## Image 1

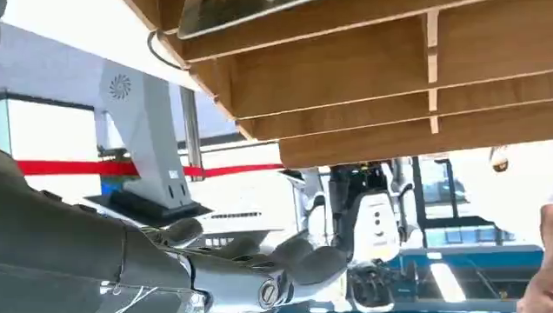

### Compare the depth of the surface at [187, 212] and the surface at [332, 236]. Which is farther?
It would be the surface at [332, 236].

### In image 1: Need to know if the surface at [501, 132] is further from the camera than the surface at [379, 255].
Nope.

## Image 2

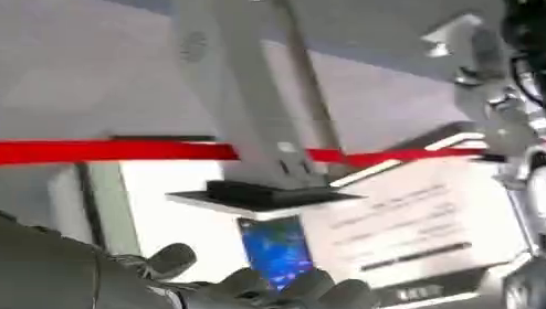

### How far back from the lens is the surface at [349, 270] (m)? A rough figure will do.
I'd estimate 7.5 meters.

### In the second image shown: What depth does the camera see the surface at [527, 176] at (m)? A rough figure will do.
1.5 meters from the camera.

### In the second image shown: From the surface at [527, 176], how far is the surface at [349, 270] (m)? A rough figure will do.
Around 6.2 meters.

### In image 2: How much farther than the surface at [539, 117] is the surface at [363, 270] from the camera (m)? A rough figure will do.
Looks like 5.7 meters.

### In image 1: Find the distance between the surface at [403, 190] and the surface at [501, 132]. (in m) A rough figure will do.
That's roughly 2.0 meters.

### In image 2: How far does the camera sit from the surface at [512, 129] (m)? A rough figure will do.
Roughly 1.6 meters.

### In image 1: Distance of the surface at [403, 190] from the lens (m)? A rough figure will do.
About 2.1 meters from the camera.

